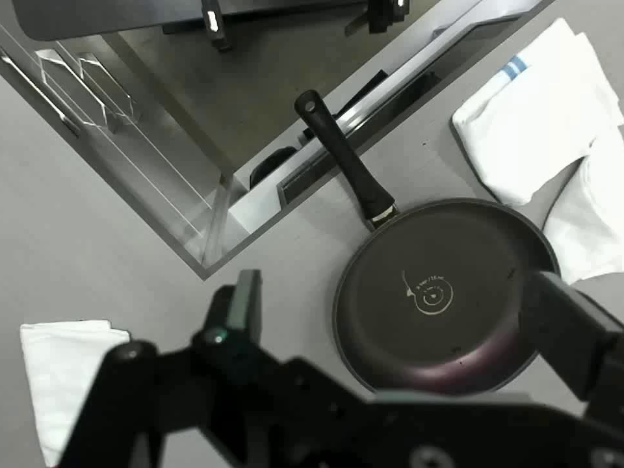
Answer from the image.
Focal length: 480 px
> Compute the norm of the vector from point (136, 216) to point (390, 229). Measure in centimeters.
34.0 cm
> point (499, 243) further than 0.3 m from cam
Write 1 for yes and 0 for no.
1
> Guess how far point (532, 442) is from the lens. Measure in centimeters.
8.7 cm
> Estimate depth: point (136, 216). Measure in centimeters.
63.0 cm
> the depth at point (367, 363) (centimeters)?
71.3 cm
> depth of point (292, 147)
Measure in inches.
55.2 in
